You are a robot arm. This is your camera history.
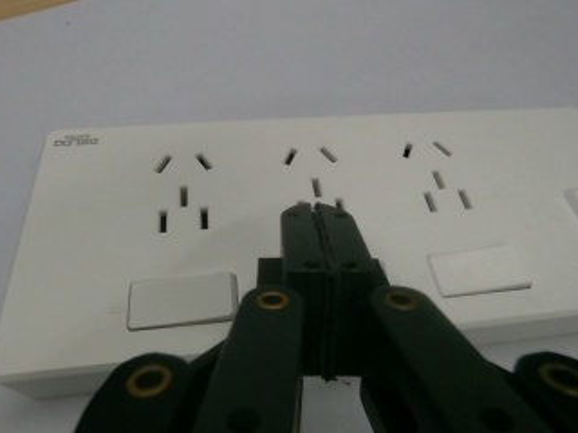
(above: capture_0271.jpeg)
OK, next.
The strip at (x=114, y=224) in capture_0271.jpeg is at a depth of 118 mm.
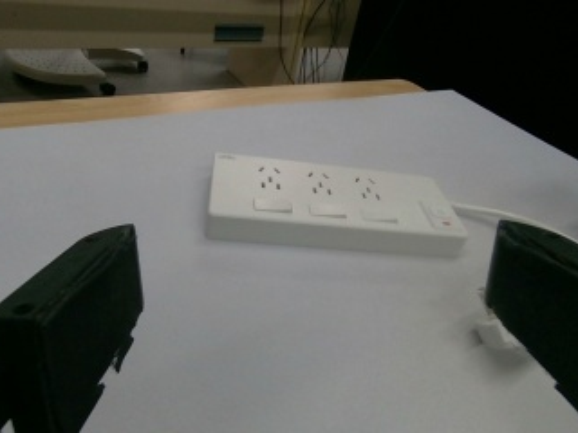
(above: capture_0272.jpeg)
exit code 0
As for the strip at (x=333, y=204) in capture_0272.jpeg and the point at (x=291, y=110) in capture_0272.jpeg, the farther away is the point at (x=291, y=110) in capture_0272.jpeg.
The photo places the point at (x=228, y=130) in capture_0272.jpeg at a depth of 430 mm.
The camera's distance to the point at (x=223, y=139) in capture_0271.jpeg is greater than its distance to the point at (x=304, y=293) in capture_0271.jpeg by 61 mm.
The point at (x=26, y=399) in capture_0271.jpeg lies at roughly 111 mm from the camera.
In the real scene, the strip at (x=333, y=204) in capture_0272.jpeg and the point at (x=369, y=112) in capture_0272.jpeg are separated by 271 mm, point to point.
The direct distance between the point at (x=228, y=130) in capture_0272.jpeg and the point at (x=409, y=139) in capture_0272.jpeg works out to 232 mm.
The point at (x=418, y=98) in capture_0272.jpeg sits 628 mm from the camera.
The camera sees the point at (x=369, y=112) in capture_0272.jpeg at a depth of 544 mm.
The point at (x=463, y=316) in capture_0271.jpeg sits 113 mm from the camera.
